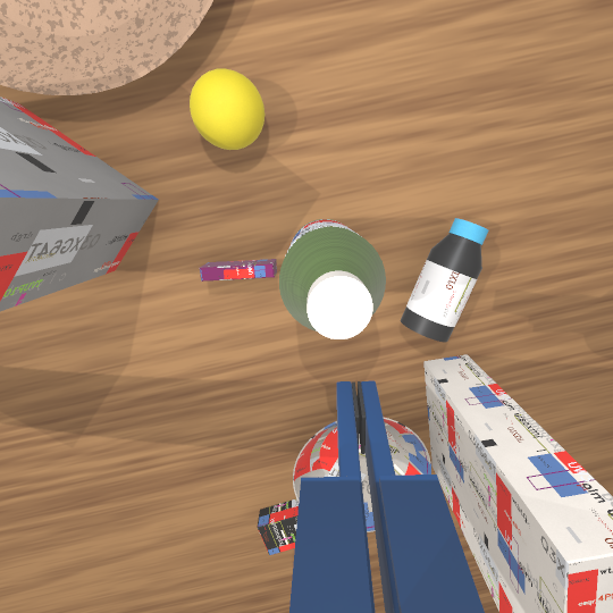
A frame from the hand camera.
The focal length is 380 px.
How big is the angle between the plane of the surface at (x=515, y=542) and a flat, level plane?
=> roughly 90°
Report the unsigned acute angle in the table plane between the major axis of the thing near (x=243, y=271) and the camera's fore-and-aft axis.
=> roughly 84°
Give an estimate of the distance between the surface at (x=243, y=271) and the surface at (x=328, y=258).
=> roughly 140 mm
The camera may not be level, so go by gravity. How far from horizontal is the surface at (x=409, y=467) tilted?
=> roughly 51°
